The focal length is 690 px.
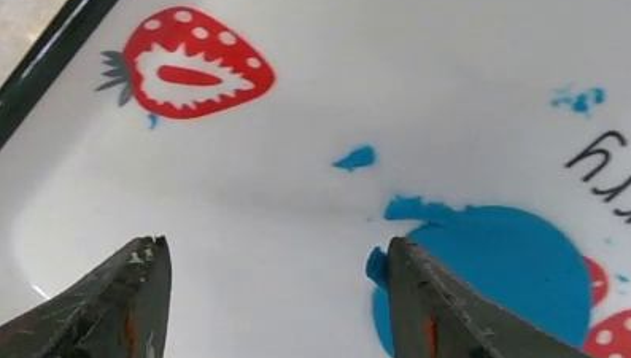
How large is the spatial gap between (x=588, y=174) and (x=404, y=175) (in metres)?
0.051

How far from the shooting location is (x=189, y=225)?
197mm

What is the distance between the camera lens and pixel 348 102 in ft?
0.597

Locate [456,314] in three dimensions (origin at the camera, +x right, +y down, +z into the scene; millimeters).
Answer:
(20, 19, 101)

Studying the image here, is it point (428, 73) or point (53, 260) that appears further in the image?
point (53, 260)

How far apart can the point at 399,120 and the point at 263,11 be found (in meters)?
0.046

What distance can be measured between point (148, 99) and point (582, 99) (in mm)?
115

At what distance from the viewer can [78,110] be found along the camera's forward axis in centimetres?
18.2

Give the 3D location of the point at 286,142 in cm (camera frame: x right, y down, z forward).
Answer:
(-0.8, -1.0, 18.7)

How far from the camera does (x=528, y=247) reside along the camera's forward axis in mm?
198

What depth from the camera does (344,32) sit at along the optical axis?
0.573 ft

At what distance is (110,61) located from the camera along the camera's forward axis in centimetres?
17.7

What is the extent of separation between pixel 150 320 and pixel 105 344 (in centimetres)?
3.4

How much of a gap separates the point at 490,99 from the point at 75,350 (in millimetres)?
128

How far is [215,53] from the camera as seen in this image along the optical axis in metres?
0.176

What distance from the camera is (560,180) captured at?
0.628 ft

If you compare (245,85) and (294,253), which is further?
(294,253)

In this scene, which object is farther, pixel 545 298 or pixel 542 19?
pixel 545 298

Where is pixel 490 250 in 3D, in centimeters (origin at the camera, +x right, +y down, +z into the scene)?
(4.9, 2.0, 19.7)

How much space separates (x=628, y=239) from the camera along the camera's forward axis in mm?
199

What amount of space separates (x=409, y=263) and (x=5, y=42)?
0.402 ft
